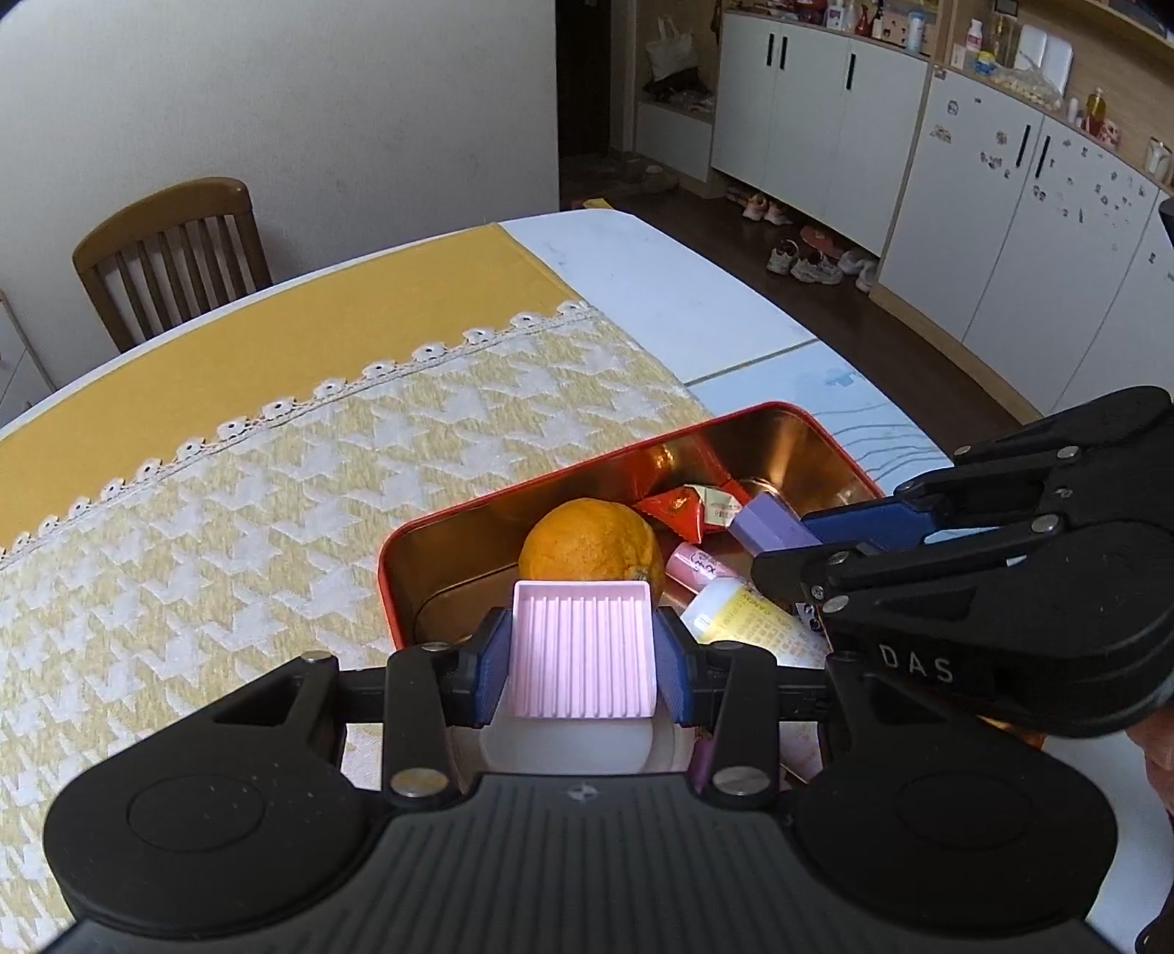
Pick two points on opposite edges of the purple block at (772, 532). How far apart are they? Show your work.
Physical size ≈ 2.1 cm
Endpoints: (751, 553), (794, 513)
Size in pixels = √((794 - 751)² + (553 - 513)²) = 59 px
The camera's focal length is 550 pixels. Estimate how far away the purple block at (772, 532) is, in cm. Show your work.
Distance from the camera = focal length · physical size / size in pixels = 550 · 2.1 / 59 = 19.6 cm
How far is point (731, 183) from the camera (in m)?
2.259
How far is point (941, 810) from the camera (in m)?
0.047
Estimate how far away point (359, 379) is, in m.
0.328
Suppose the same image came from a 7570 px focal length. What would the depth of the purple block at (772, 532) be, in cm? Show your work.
Distance from the camera = focal length · physical size / size in pixels = 7570 · 2.1 / 59 = 269.4 cm
